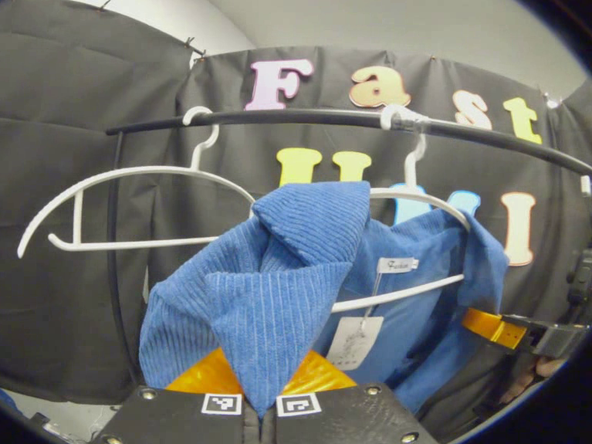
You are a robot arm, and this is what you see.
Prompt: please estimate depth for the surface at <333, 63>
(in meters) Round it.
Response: 0.90 m

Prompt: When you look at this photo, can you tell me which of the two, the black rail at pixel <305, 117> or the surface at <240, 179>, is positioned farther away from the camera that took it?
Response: the surface at <240, 179>

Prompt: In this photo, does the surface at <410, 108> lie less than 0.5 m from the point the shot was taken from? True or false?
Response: false

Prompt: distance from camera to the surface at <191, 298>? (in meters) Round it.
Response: 0.13 m

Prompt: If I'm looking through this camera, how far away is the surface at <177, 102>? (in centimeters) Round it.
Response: 99 cm

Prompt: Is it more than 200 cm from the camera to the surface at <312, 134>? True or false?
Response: false

